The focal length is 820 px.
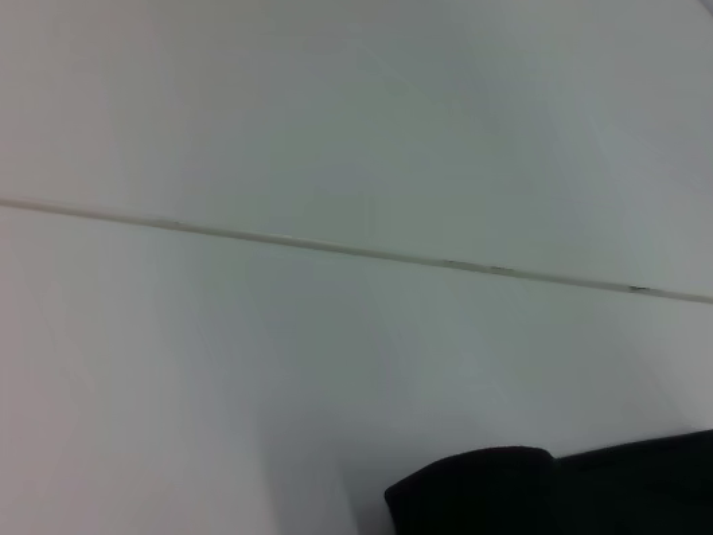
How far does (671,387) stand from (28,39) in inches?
13.49

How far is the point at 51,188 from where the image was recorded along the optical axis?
28.9 centimetres

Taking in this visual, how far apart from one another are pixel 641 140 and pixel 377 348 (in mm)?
358

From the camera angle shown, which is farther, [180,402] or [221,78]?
[221,78]

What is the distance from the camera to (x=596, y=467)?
346mm

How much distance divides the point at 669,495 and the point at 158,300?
0.23 m

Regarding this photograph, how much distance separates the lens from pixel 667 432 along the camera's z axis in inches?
15.64

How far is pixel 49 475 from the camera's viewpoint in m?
0.23

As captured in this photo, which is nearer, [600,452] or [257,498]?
[257,498]

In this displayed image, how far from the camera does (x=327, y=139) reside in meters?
0.40

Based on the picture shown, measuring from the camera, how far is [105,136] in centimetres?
31.8

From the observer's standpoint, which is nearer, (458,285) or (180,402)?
(180,402)

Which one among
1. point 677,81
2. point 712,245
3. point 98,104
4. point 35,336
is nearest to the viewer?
point 35,336

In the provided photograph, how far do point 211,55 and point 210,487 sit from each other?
0.22m

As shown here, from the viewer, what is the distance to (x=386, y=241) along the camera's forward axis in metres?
0.37

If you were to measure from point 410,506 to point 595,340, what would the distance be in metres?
0.18

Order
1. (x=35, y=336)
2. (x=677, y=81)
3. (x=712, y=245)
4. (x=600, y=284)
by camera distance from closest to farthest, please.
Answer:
(x=35, y=336) < (x=600, y=284) < (x=712, y=245) < (x=677, y=81)

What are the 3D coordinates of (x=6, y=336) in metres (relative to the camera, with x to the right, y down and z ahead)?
(-0.105, 0.021, 0.247)

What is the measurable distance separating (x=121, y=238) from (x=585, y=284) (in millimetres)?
256

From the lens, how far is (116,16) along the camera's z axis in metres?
0.37

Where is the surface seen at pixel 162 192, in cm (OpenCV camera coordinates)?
(-7.5, -2.9, 31.6)

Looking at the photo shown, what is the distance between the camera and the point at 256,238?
331 millimetres

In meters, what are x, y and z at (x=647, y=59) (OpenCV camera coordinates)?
(0.252, -0.180, 0.718)
